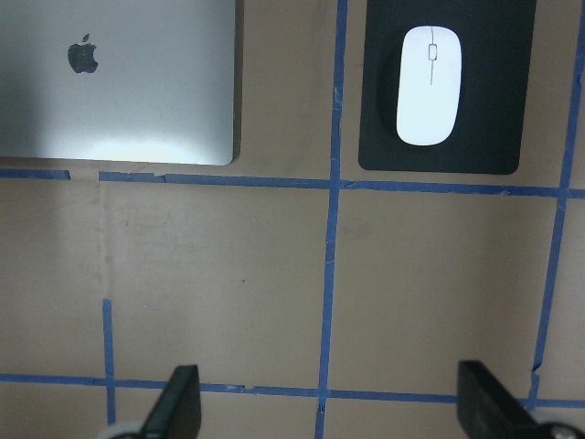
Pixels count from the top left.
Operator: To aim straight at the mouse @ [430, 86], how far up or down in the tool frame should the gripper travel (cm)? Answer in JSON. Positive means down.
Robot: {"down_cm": -16}
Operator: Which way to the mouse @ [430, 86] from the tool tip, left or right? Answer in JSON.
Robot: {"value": "right"}
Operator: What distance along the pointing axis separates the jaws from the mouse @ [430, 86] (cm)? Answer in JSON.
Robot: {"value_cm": 26}
